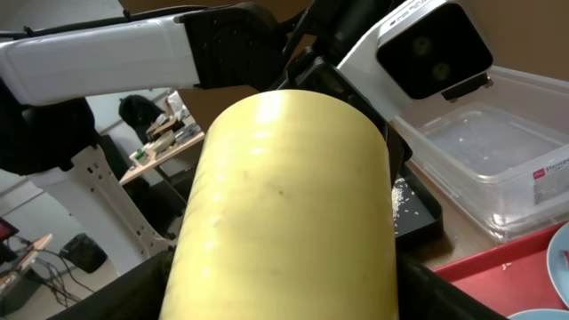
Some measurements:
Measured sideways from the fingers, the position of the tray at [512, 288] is 25.4 cm to the right.
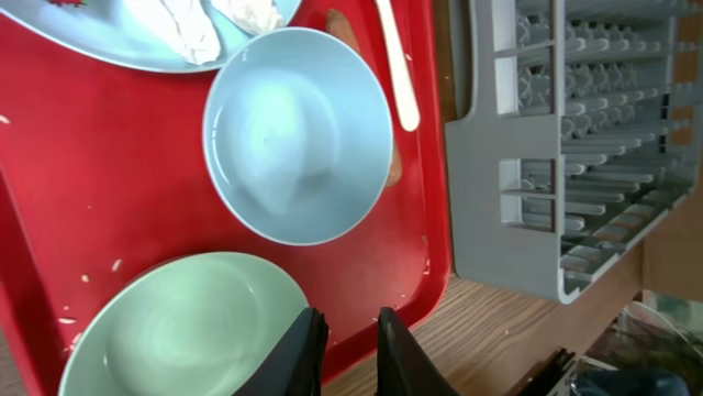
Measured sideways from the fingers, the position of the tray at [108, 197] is 12.6 cm to the left.
